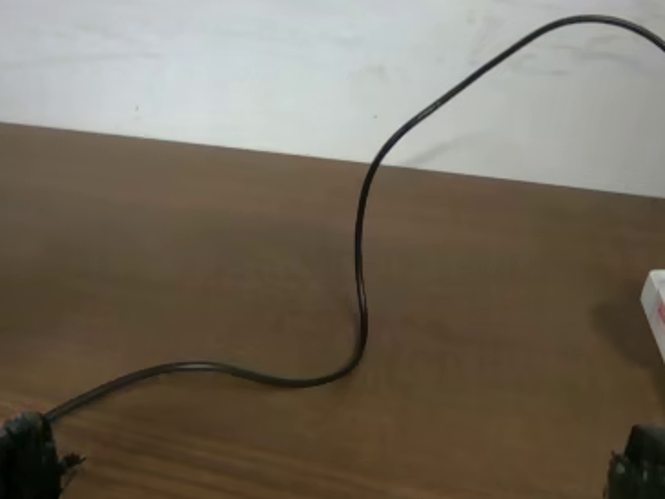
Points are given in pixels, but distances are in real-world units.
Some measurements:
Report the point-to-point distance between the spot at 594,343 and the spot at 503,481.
13.8cm
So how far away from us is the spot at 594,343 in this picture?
38.6cm
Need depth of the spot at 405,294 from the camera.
42.6cm
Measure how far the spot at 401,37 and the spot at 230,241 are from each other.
25.7cm
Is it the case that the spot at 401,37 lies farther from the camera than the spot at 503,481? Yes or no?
Yes
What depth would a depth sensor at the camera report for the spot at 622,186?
58.6cm
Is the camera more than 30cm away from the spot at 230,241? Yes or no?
Yes
